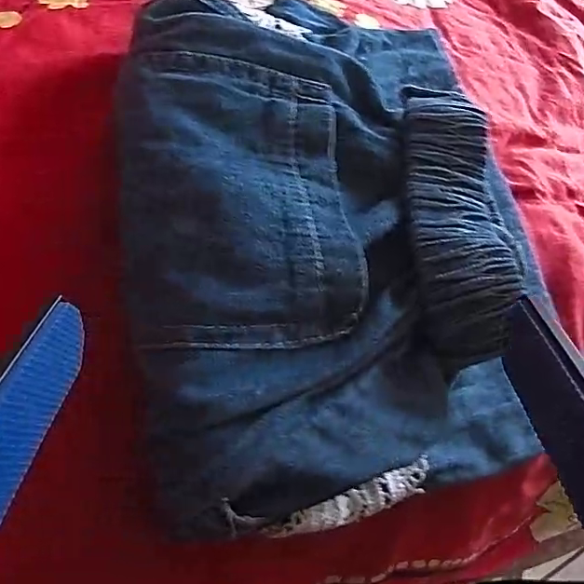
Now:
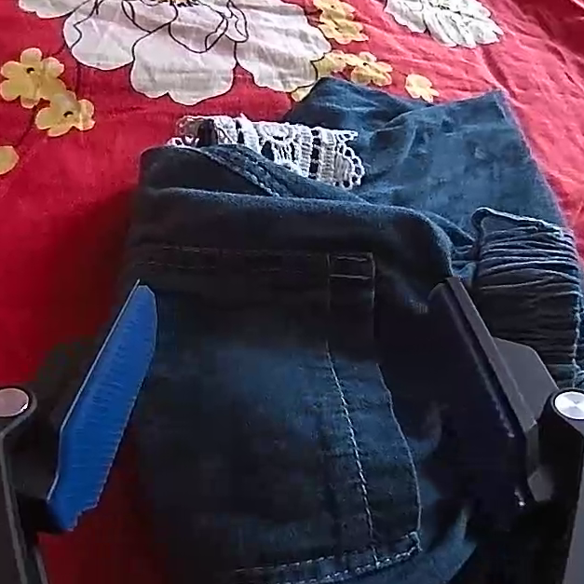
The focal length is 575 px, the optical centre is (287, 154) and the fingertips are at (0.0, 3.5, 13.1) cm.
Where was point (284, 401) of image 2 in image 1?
[252, 182]
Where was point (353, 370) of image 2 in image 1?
[311, 169]
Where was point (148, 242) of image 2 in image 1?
[147, 51]
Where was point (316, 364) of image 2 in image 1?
[281, 159]
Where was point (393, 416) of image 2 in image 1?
[342, 213]
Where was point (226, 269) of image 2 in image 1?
[212, 68]
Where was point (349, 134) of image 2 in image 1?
[303, 29]
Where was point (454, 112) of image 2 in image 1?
[393, 36]
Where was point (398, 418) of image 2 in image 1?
[345, 215]
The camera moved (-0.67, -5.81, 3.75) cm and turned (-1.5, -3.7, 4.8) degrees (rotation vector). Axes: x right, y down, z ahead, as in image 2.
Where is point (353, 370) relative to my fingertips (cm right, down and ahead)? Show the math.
Match in image 1: (311, 169)
Lens distortion: noticeable, but triangulation still works here
Without the rotation = (311, 169) rotated by (1.5, 3.7, -4.8) degrees = (349, 150)
Shift in y = 150 - 370 = -220 px
Pixels from centre = 150 - 154 = -4 px
Depth = (focal length · move down - pixels from centre · move ahead) / shift = (575 · (-5.81) - (-4) · 3.75) / (-220) = (-3340.75 - (-15)) / (-220) = -3325.75 / (-220) = 15.1 cm
Right of the camera ≈ 1.8 cm
Down from the camera ≈ 6.0 cm
Offset = (right, down, depth) - fingertips = (1.8, 6.0, 15.1) - (0.0, 3.5, 13.1) = (1.8, 2.5, 2.0) cm
If I closed now, would that point be between the fingertips? no
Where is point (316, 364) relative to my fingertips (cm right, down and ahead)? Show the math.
Match in image 1: (281, 159)
Lens distortion: small
Without the rotation = (281, 159) rotated by (1.5, 3.7, -4.8) degrees = (318, 143)
Shift in y = 143 - 364 = -221 px
Pixels from centre = 143 - 154 = -11 px
Depth = (focal length · move down - pixels from centre · move ahead) / shift = (575 · (-5.81) - (-11) · 3.75) / (-221) = (-3340.75 - (-41.25)) / (-221) = -3299.5 / (-221) = 14.9 cm
Right of the camera ≈ 0.8 cm
Down from the camera ≈ 5.7 cm
Offset = (right, down, depth) - fingertips = (0.8, 5.7, 14.9) - (0.0, 3.5, 13.1) = (0.8, 2.2, 1.8) cm
If I closed now, would that point be between the fingertips? no
